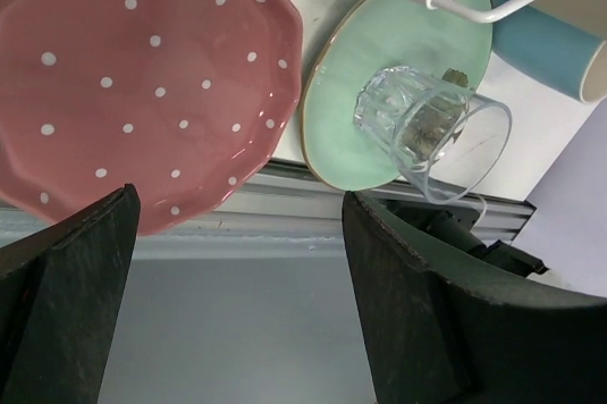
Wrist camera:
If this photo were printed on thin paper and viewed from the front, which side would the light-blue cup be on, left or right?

Right

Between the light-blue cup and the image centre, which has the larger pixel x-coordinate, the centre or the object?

The object

